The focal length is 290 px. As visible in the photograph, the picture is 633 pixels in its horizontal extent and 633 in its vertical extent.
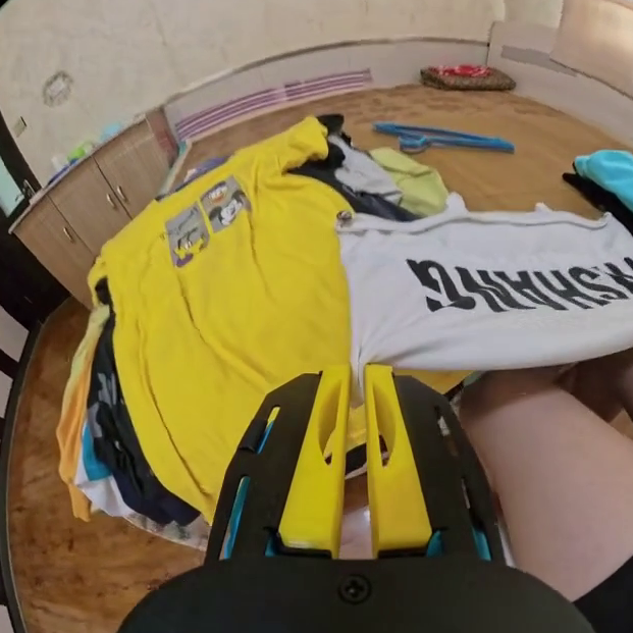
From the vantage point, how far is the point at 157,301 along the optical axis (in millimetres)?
406

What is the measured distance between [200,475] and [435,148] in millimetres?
898

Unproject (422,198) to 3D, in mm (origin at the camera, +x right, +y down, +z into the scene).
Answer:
(188, -227, 494)

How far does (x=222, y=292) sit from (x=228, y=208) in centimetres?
20.7

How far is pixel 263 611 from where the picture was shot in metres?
0.04

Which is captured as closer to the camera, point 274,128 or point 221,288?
point 221,288

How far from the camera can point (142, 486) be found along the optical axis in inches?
11.21

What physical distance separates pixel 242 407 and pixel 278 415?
0.722ft

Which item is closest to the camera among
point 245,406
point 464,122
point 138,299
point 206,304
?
point 245,406

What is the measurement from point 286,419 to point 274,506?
0.101 feet

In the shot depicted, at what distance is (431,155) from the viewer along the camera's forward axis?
66.5cm

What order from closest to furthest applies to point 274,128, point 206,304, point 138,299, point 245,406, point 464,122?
point 245,406, point 206,304, point 138,299, point 464,122, point 274,128

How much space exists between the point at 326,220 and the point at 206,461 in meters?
0.35

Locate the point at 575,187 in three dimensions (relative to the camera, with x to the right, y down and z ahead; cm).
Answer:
(60.5, -35.9, 48.4)

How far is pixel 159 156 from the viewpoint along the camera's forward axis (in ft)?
4.31

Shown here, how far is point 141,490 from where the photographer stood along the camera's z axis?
284mm

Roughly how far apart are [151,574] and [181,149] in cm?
210.3

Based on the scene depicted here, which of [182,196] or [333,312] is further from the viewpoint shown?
[182,196]

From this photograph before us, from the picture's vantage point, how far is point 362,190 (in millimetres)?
496

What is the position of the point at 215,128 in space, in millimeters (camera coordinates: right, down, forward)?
(-659, -1178, 1576)

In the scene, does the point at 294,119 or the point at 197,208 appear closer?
the point at 197,208

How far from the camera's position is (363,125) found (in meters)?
0.95

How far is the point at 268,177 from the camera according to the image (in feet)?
1.59
